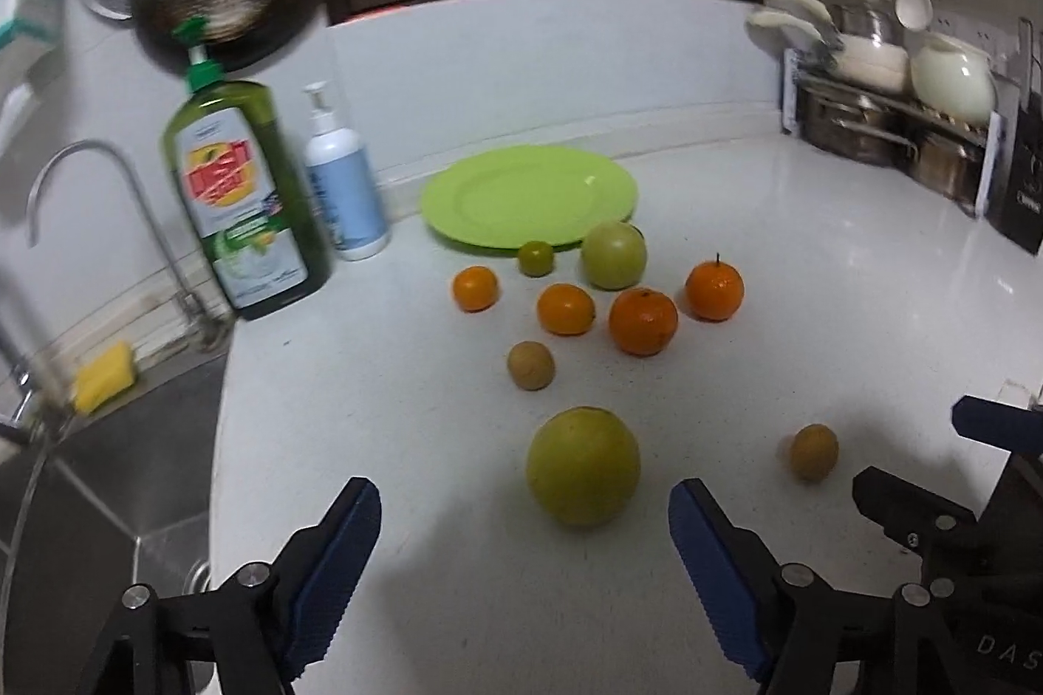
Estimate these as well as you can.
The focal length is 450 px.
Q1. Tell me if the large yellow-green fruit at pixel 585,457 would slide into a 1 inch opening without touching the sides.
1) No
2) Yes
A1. 1

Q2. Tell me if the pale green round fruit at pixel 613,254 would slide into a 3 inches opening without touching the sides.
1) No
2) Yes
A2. 2

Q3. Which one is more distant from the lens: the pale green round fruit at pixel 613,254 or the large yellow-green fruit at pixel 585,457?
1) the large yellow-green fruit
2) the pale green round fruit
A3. 2

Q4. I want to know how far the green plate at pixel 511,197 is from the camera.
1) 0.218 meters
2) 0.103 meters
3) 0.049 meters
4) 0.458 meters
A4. 4

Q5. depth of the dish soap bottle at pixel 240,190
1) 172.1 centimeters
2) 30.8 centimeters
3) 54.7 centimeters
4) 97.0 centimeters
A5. 2

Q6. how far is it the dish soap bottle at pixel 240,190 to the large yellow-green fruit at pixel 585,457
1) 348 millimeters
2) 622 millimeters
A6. 1

